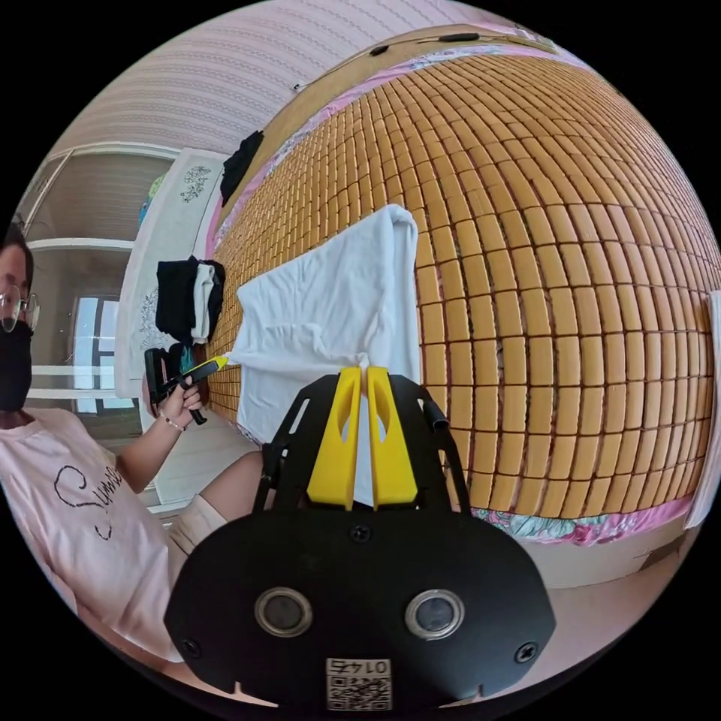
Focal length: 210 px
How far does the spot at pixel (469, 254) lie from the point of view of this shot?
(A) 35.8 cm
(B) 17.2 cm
B
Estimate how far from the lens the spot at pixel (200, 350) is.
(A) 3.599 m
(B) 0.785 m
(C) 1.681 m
B
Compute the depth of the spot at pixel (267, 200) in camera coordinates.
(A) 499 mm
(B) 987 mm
A
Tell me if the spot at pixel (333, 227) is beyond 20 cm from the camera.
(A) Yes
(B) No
A
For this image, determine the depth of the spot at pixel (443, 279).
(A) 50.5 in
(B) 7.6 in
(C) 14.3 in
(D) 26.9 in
B
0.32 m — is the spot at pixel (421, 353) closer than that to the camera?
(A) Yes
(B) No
A
